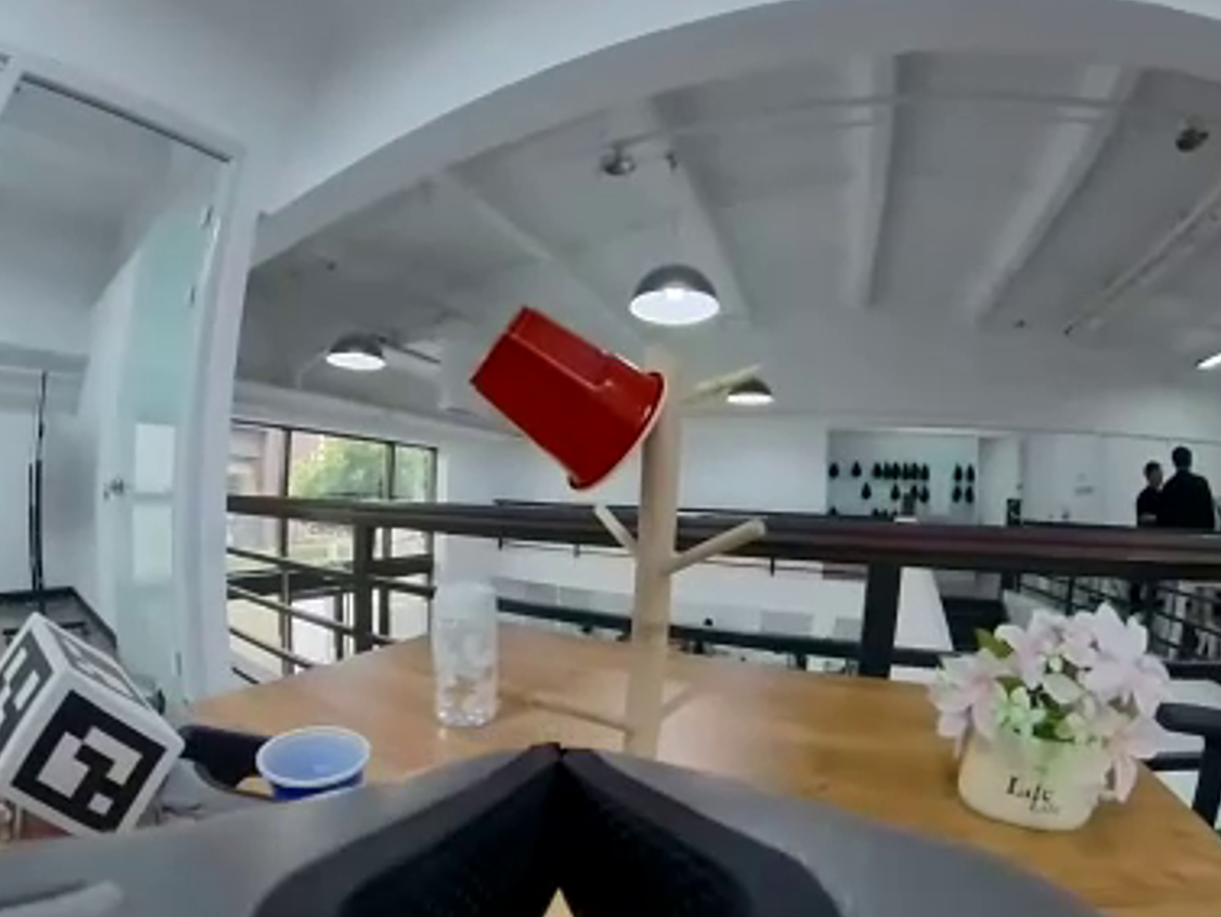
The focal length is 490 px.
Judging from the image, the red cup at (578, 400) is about 3.0 inches long.
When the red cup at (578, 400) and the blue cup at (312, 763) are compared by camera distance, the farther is the blue cup.
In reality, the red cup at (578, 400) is 2.0 inches wide.
